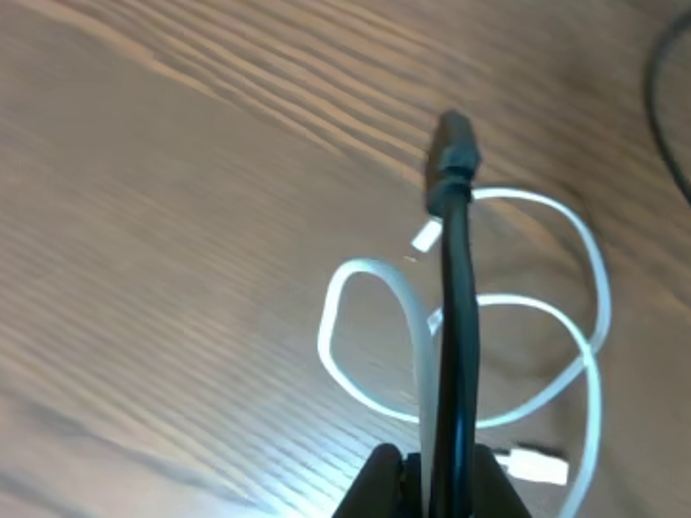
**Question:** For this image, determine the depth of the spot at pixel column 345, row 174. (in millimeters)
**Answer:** About 338mm from the camera.

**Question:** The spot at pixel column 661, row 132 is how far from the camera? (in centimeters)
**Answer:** About 30.4cm from the camera.

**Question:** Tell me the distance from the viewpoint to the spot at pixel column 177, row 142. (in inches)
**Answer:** The camera is 14.2in from the spot at pixel column 177, row 142.

